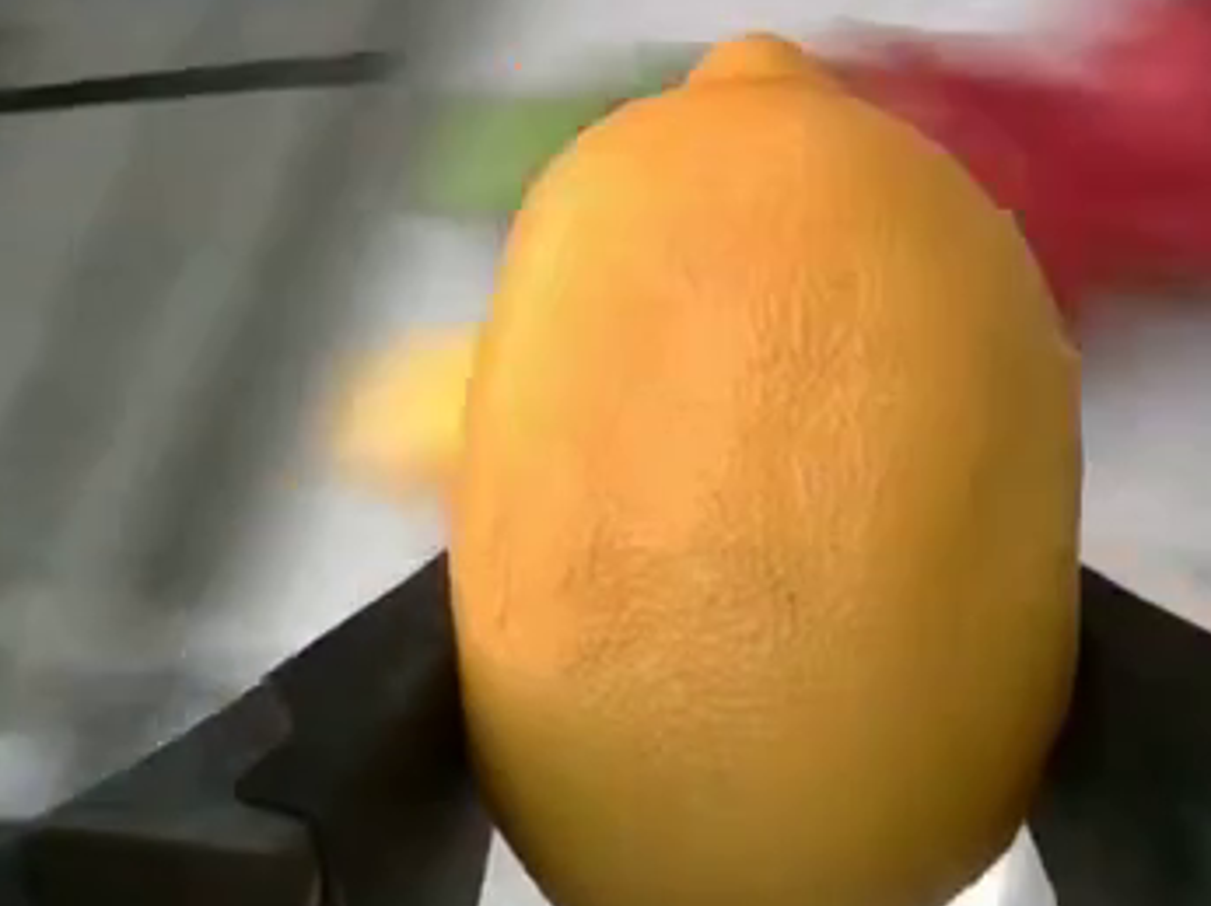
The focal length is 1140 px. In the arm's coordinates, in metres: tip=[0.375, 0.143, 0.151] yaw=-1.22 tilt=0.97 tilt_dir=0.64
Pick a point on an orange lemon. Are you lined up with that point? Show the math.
Orange lemon: at (771, 533)
Spot straight below the gripper: (749, 602)
Error right in the image ≈ 0.012 m
Error up in the image ≈ -0.010 m, ignoring height (the point only appears above the landing spot because of the viewpoint)
Image right, in the arm's axes = (cos(yaw), sin(yaw)) = (cos(-1.22), sin(-1.22)) = (0.344, -0.939)
Image up, in the arm's axes = (-sin(yaw), cos(yaw)) = (0.939, 0.344)
Move = error right · image right + error up · image up = 0.012 · (0.344, -0.939) + (-0.010) · (0.939, 0.344) = (-0.005, -0.015) m
New position = tip + move = (0.375, 0.143) + (-0.005, -0.015) = (0.370, 0.128) m
Distance to move = √((-0.005)² + (-0.015)²) = 0.016 m
Lined up (within 0.02 m)? 0.016 < 0.02, so yes
